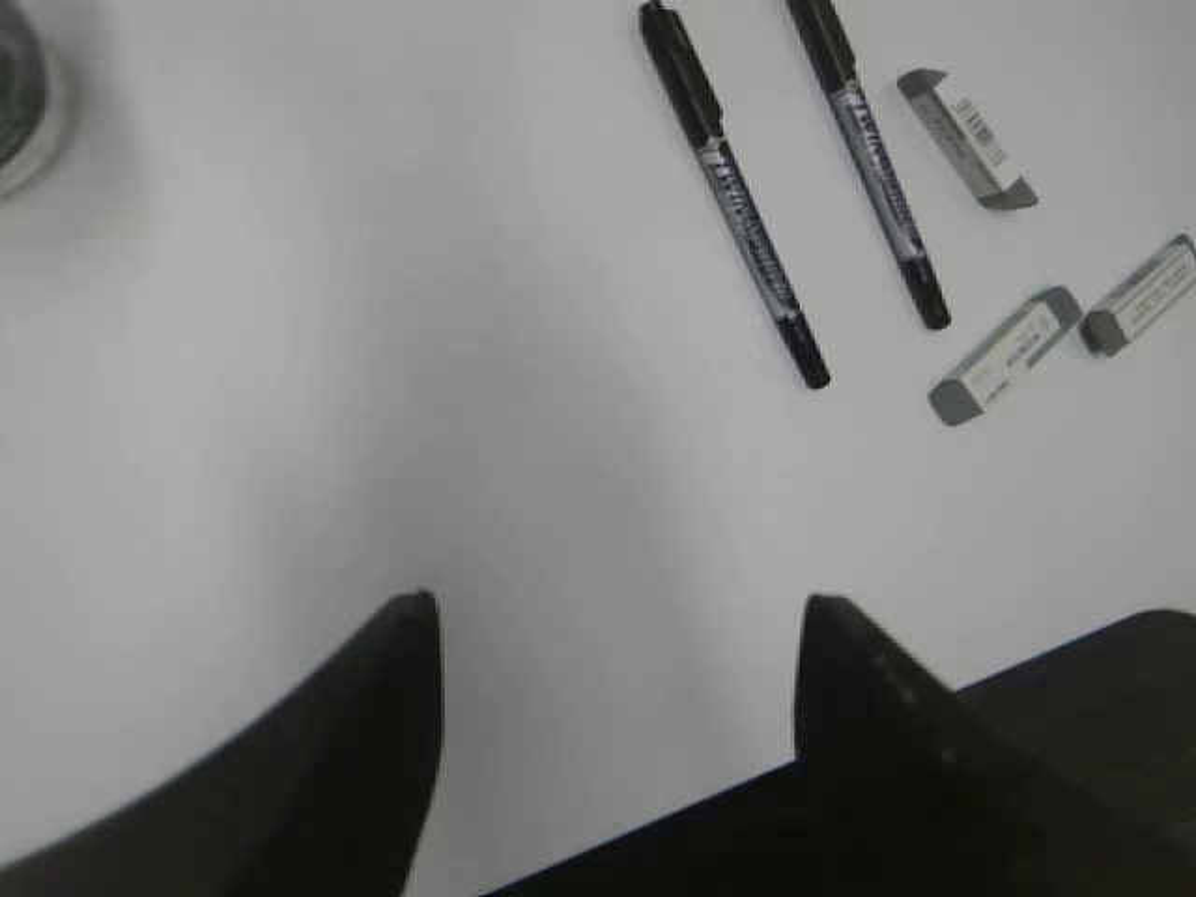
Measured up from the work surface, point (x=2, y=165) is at 25 mm.
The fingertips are 173 mm off the work surface.
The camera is 287 mm above the work surface.
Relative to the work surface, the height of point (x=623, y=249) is 0 mm.
